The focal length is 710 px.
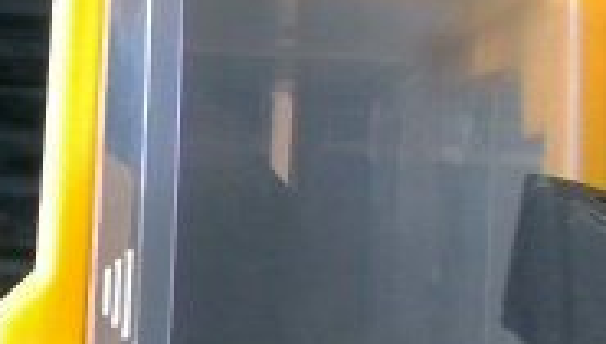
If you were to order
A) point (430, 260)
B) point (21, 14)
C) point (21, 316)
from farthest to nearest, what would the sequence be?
1. point (21, 14)
2. point (430, 260)
3. point (21, 316)

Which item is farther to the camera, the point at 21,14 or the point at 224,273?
the point at 21,14

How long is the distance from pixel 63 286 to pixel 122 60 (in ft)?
0.125

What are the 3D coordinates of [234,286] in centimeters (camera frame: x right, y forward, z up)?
(-1.2, 12.3, -2.0)

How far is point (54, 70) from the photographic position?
0.380 ft

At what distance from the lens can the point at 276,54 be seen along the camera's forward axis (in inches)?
5.03

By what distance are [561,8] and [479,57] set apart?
0.018 metres

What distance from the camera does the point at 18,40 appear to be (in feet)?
6.424

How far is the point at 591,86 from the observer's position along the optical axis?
14.0cm

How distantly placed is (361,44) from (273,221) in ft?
0.118

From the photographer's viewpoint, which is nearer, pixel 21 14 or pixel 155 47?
pixel 155 47

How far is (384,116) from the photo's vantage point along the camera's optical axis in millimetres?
133

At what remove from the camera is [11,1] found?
1.952 metres

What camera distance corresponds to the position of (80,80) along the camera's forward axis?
115 mm

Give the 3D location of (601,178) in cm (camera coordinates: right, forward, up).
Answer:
(5.3, 13.9, -0.1)

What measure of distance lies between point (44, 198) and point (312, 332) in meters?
0.052

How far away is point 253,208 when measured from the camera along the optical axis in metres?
0.125

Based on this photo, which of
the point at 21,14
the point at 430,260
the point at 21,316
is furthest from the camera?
the point at 21,14

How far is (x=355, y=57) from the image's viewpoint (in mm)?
132

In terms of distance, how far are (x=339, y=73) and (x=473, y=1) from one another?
0.094 feet

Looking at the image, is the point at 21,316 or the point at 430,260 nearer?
the point at 21,316

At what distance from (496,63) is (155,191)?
0.068m

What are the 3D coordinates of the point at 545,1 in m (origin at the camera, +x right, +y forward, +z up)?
(0.044, 0.140, 0.031)
